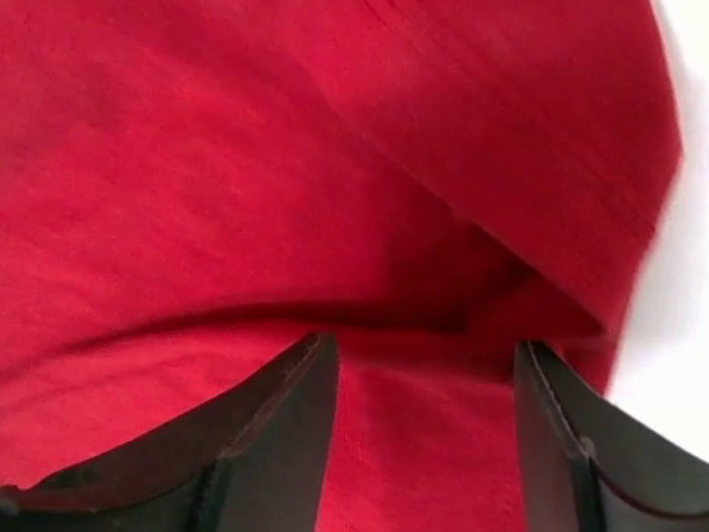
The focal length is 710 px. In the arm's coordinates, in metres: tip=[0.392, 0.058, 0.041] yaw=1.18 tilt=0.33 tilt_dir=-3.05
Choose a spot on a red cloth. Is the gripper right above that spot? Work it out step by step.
Red cloth: pixel (225, 95)
Spot straight below the gripper: (442, 292)
Error right in the picture ≈ -0.048 m
Error up in the picture ≈ 0.045 m
Picture right, in the arm's axes = (cos(yaw), sin(yaw)) = (cos(1.18), sin(1.18)) = (0.381, 0.925)
Picture up, in the arm's axes = (-sin(yaw), cos(yaw)) = (-0.925, 0.381)
Move = error right · picture right + error up · picture up = -0.048 · (0.381, 0.925) + 0.045 · (-0.925, 0.381) = (-0.060, -0.027) m
Goal = tip + move = (0.392, 0.058) + (-0.060, -0.027) = (0.332, 0.031) m
Distance to move = √((-0.060)² + (-0.027)²) = 0.066 m
Lined up (within 0.02 m)? 0.066 ≥ 0.02, so no
